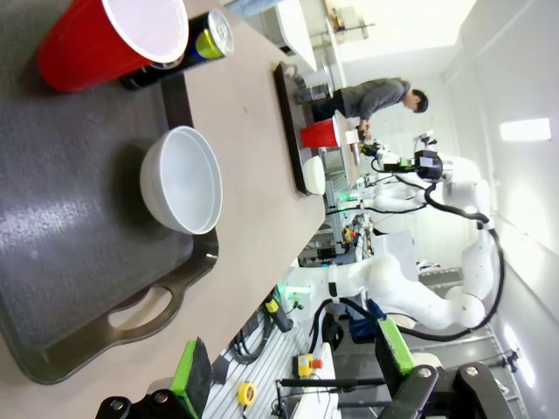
pixel (x=64, y=103) distance to camera: 23.0 cm.
pixel (x=181, y=278) observed depth: 34.9 cm.
distance from camera to pixel (x=203, y=195): 37.6 cm.
distance from camera to pixel (x=140, y=277): 30.9 cm.
